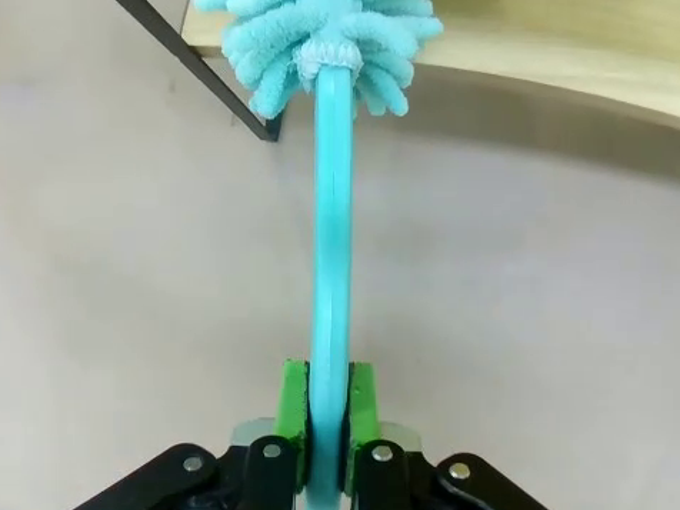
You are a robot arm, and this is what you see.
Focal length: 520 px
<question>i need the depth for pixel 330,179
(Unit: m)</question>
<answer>Somewhere near 0.126 meters.</answer>
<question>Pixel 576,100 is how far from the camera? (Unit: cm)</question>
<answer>It's roughly 19.7 centimeters from the lens.</answer>
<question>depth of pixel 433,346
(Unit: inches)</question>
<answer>13.9 inches from the camera.</answer>
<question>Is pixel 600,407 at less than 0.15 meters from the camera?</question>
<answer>nope</answer>
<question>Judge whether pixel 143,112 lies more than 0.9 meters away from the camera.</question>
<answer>nope</answer>
